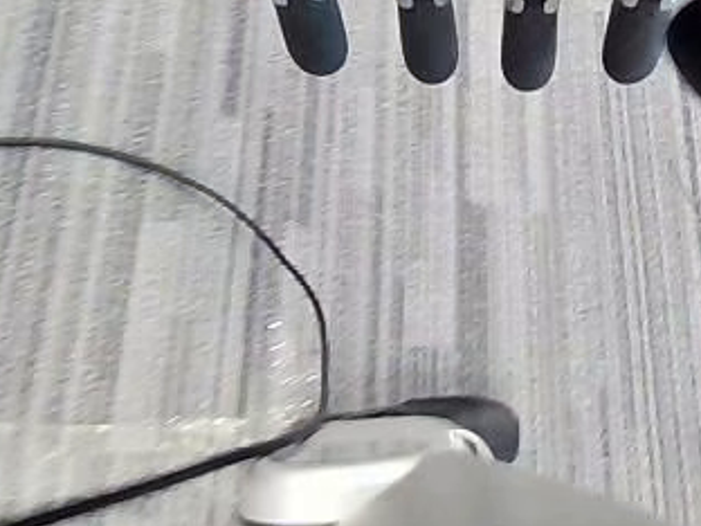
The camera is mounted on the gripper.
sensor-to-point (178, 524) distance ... 54.6 cm.
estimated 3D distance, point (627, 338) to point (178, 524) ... 41.2 cm.
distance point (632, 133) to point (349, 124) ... 31.5 cm.
